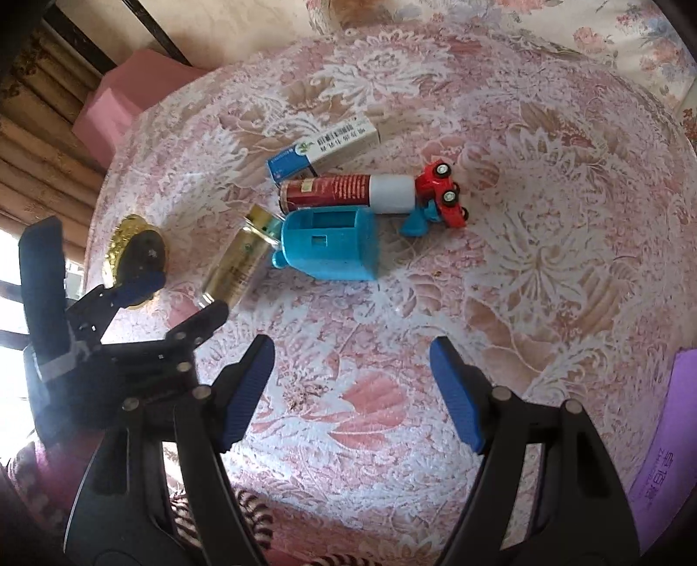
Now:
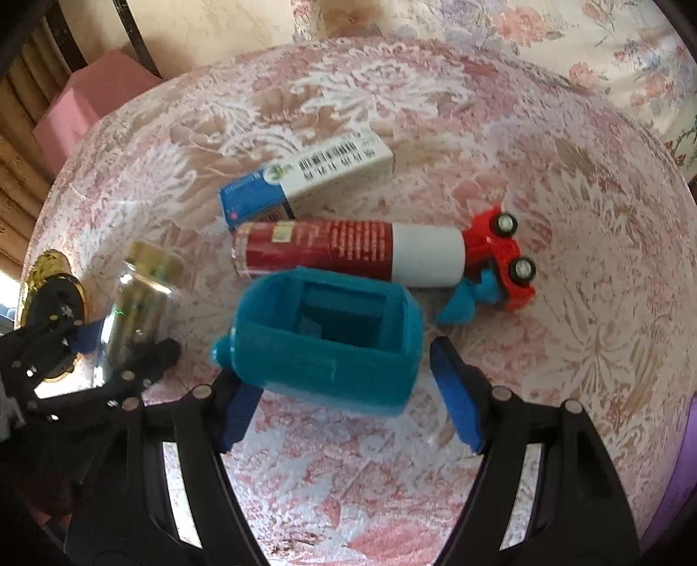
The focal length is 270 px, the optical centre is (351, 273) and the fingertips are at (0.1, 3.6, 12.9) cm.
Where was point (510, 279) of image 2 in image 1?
[442, 203]
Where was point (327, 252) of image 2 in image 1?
[332, 195]
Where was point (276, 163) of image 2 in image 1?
[303, 141]
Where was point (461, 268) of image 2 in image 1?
[413, 200]
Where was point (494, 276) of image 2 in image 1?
[434, 203]
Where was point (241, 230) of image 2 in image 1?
[283, 186]
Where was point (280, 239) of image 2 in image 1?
[306, 190]
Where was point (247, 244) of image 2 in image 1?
[287, 194]
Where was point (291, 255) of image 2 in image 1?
[312, 198]
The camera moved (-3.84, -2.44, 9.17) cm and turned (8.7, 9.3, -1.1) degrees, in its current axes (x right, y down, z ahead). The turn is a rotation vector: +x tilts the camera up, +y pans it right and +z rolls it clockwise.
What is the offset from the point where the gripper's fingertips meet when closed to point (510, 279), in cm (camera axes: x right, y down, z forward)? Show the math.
In image 1: (442, 203)
Lens distortion: too large to triangulate
Depth by eye: about 11.1 cm
Right of the camera: about 7.5 cm
Down from the camera: about 0.3 cm
From the fingertips = (right, down, depth) - fingertips = (7.5, 0.3, 11.1) - (0.1, 3.6, 12.9) = (7.4, -3.3, -1.8) cm
If I closed now, would that point be between the fingertips? no
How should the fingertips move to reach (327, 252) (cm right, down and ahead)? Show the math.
In image 1: (332, 195)
Lens distortion: small
Corrected for the turn = (332, 195) rotated by (-8.7, -9.3, 1.1) degrees = (289, 236)
Shift in x = 289 - 327 = -38 px
Pixels from centre = 289 - 351 = -62 px
Depth = (focal length * move right - pixels from centre * move ahead) / shift = (270 * (-3.84) - (-62) * 9.17) / (-38) = (-1036.8 - (-568.54)) / (-38) = -468.26 / (-38) = 12.3 cm
Right of the camera = (x - centre x) * depth / focal length = (327 - 351) * 12.3 / 270 = -1.1 cm
Down from the camera = (y - centre y) * depth / focal length = (252 - 273) * 12.3 / 270 = -1.0 cm
From the fingertips = (right, down, depth) - fingertips = (-1.1, -1.0, 12.3) - (0.1, 3.6, 12.9) = (-1.2, -4.6, -0.6) cm
If I closed now, would that point be between the fingertips? no
